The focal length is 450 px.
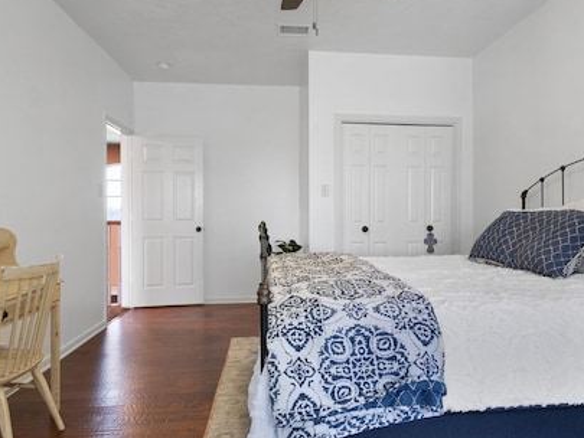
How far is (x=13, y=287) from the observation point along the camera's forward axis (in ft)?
7.42

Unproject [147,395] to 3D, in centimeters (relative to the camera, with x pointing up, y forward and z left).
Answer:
(-108, 292, 87)

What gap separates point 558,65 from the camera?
3.12 m

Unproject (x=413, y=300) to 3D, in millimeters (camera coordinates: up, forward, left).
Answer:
(-291, 1604, -437)

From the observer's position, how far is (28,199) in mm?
3267

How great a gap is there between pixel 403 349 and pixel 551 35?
294 centimetres

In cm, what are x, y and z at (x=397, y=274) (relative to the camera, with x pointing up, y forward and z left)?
(-28, 228, -54)

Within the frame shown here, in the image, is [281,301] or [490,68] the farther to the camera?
[490,68]

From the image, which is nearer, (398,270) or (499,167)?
(398,270)

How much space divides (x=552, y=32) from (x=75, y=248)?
414 cm

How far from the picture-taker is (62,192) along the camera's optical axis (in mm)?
3760

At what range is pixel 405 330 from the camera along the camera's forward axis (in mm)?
1505

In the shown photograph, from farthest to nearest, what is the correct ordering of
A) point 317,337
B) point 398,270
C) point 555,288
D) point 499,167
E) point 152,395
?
point 499,167 > point 152,395 > point 398,270 > point 555,288 > point 317,337

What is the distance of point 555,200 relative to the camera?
321 centimetres

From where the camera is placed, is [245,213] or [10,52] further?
[245,213]

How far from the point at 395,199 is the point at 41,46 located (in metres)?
3.26

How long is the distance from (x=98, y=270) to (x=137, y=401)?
6.46ft

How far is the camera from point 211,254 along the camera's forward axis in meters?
5.75

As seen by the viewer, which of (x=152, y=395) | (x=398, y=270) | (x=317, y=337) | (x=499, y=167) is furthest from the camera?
(x=499, y=167)

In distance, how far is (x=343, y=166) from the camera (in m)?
4.51

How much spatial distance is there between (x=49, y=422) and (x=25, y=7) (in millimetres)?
2587

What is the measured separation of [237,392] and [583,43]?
322cm

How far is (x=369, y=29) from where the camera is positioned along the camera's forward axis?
382 cm
